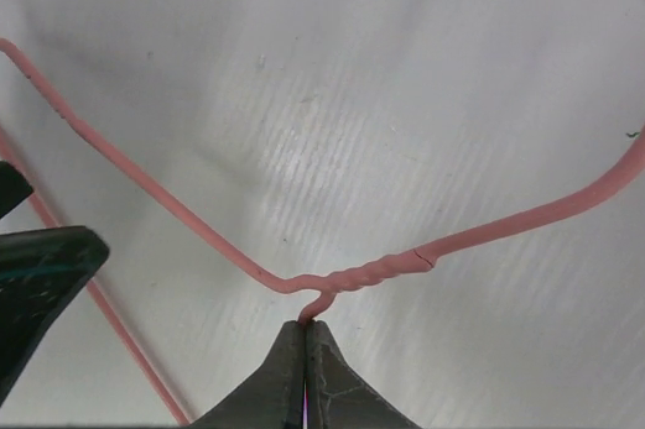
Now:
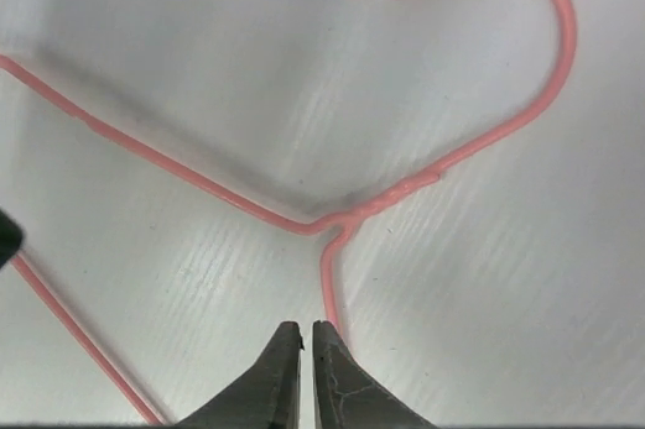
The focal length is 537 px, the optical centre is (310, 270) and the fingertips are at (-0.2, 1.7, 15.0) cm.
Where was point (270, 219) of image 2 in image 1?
[250, 269]
